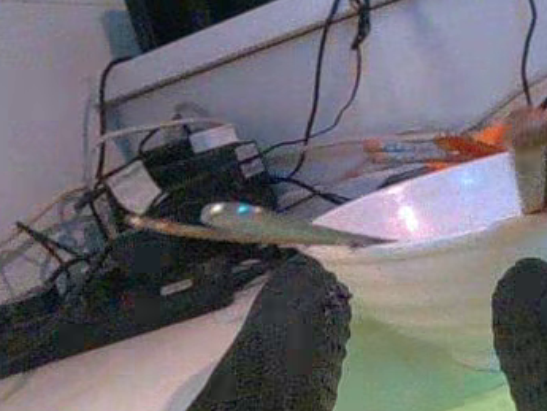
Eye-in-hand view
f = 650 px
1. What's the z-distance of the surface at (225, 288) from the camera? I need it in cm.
50.2
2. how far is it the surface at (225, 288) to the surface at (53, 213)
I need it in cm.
32.6
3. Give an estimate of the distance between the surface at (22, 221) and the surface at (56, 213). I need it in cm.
3.9
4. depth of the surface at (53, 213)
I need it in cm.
75.0
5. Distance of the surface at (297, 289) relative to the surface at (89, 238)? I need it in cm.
70.3
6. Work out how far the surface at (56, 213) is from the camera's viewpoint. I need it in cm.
75.2
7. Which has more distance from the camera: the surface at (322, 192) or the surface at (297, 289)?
surface at (322, 192)
